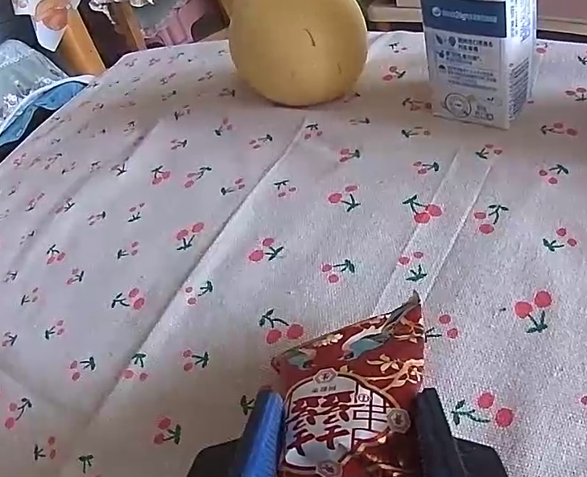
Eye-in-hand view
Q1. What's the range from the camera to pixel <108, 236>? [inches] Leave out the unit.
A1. 10.0

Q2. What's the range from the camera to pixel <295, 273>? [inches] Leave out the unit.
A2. 7.7

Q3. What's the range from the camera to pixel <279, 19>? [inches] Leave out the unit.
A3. 9.7

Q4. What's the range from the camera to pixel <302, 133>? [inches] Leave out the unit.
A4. 10.5

